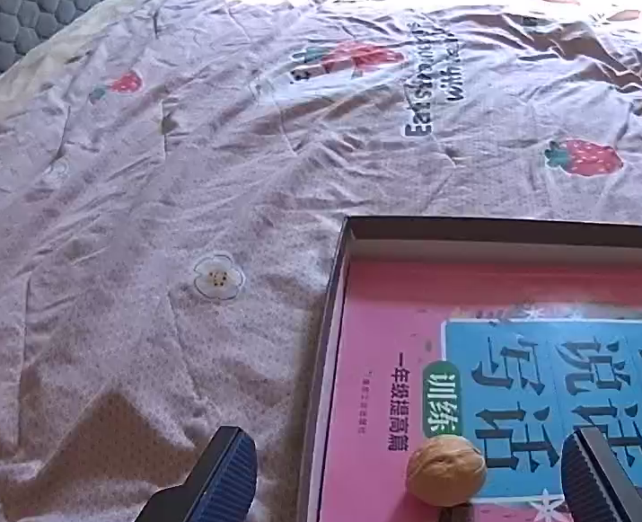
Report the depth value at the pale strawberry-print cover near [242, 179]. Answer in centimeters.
Around 41.4 cm.
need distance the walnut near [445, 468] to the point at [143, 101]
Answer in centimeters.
Around 45.8 cm.
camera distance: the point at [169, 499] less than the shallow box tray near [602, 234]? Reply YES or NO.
YES.
